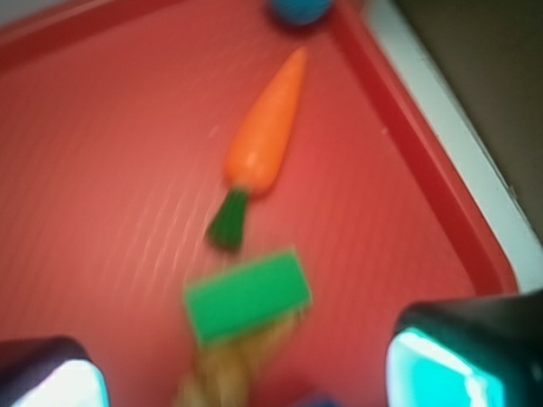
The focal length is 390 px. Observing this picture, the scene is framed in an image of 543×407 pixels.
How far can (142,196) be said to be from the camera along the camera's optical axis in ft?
0.683

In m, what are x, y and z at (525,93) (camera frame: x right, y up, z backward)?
(0.142, 0.062, -0.217)

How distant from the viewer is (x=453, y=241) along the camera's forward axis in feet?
0.737

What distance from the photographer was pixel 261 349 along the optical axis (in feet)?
0.608

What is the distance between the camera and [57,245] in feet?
0.639

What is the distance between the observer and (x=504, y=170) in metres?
0.248

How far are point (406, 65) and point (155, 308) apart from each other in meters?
0.217

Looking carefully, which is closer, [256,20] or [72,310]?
[72,310]

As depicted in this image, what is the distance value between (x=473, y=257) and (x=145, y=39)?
0.229m

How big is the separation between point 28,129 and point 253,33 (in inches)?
5.66

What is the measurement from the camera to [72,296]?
19.0 cm

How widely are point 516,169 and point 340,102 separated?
0.117m

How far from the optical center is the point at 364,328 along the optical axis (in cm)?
20.7

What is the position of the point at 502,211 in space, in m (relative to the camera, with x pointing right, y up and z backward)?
(0.144, -0.005, -0.243)

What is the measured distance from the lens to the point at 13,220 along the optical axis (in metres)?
0.195

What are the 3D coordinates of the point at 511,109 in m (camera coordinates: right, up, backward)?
(0.141, 0.055, -0.228)

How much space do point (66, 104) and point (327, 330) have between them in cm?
19.2

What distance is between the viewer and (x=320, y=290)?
8.21 inches

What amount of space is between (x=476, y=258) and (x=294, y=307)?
0.358 feet

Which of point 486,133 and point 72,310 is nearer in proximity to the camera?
point 72,310
